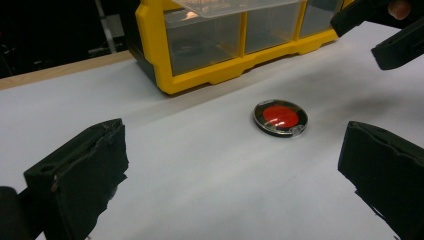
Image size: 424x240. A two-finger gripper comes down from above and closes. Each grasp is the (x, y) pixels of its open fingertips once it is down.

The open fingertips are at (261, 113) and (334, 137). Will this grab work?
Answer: No

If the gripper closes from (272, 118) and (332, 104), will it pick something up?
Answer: No

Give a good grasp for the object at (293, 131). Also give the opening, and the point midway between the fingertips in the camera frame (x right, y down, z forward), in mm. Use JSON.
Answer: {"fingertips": [[245, 111], [316, 128]], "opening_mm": 84, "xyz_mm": [80, -1, 257]}

